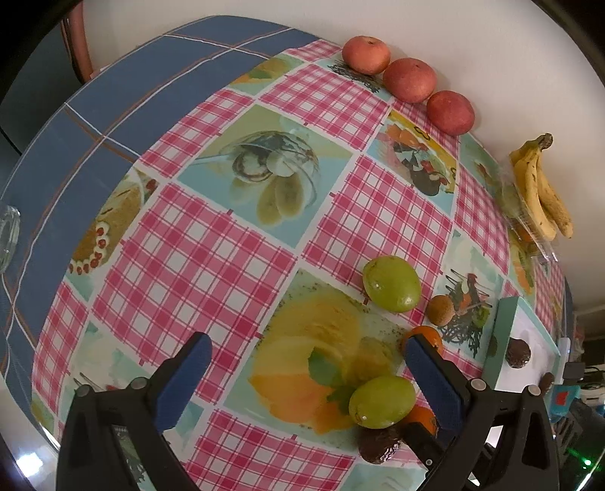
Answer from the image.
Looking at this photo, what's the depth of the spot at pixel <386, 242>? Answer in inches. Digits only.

7.6

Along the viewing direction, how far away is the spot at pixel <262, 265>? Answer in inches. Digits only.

6.4

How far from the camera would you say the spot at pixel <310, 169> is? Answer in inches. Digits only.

7.5

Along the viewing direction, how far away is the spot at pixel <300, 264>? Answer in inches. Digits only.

6.7

